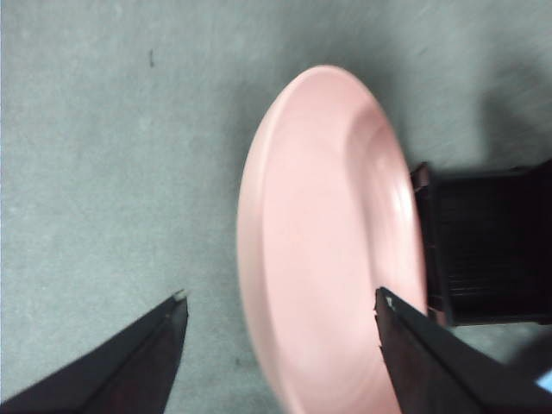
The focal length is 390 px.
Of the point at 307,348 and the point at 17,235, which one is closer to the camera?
the point at 307,348

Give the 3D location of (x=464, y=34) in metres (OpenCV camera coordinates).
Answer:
(0.158, -0.151, 0.341)

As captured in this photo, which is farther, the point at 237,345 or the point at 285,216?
the point at 237,345

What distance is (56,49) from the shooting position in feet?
1.164

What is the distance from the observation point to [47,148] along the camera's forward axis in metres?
0.339

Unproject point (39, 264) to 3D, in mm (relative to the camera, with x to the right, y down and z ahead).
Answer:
(-200, 47, 323)

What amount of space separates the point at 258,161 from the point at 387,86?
21.9 centimetres

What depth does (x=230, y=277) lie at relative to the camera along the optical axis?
1.032 ft

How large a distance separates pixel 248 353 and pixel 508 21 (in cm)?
35.6

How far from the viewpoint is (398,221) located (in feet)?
0.912

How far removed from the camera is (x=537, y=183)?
0.948 feet

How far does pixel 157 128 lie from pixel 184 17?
4.21 inches

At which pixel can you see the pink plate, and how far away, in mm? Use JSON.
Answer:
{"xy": [327, 233], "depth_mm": 249}

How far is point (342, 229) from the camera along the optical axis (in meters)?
0.262

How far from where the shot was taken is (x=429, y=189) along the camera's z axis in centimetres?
25.9

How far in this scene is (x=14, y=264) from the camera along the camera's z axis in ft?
1.063

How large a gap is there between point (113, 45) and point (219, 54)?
0.097 m
